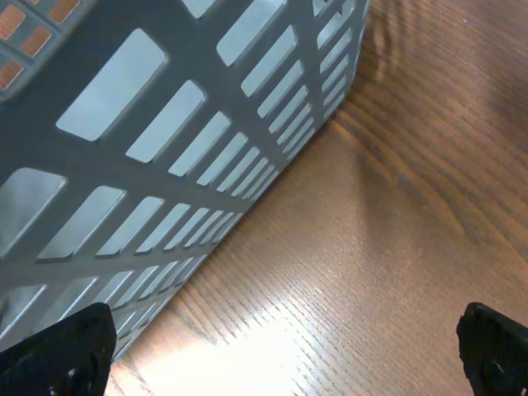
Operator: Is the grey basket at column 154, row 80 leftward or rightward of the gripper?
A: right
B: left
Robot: B: left
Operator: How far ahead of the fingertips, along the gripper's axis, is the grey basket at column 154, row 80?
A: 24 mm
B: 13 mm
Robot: B: 13 mm
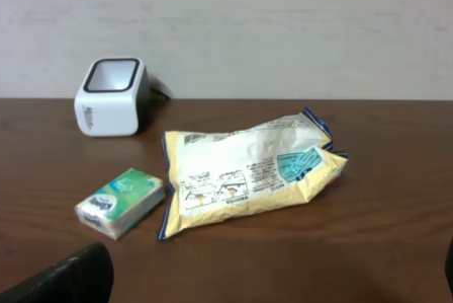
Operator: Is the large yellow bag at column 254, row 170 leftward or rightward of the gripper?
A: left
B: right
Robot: A: left
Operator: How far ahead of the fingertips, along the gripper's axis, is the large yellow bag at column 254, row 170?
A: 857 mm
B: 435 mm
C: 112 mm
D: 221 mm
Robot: D: 221 mm
